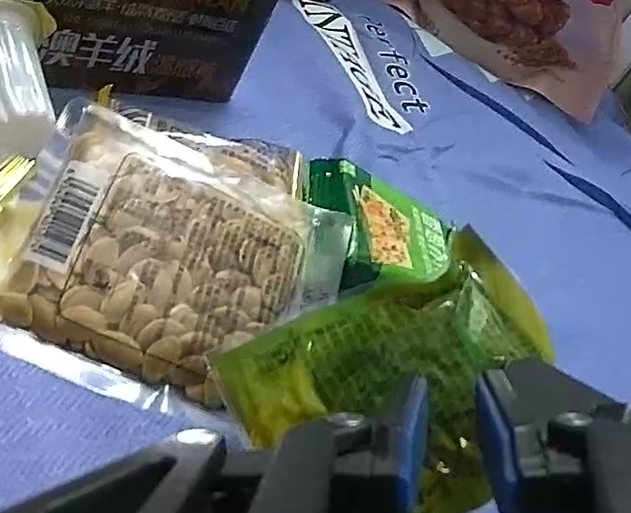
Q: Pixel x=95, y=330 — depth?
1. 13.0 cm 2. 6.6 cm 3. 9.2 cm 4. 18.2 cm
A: 4
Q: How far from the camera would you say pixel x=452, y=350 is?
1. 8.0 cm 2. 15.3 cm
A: 2
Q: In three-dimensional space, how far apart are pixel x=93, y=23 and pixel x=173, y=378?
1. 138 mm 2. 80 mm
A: 1
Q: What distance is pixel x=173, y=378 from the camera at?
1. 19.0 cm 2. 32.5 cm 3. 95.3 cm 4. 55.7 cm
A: 1
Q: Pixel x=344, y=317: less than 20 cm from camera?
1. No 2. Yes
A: 2
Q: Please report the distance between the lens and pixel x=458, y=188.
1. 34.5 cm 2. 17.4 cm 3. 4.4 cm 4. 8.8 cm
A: 1
